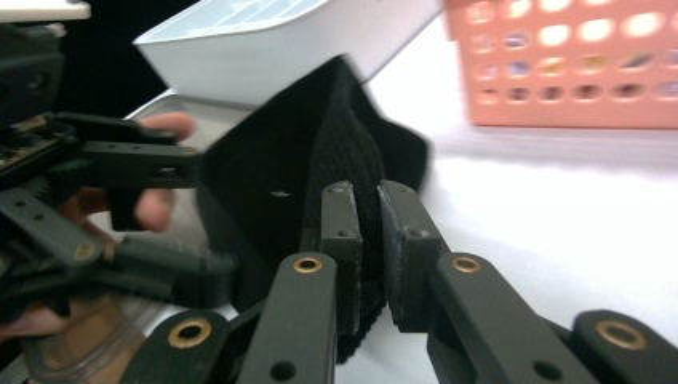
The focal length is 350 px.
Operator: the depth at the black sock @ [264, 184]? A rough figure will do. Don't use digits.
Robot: Fifteen centimetres
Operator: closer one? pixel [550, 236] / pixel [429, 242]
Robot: Pixel [429, 242]
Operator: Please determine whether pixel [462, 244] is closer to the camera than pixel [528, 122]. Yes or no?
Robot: Yes
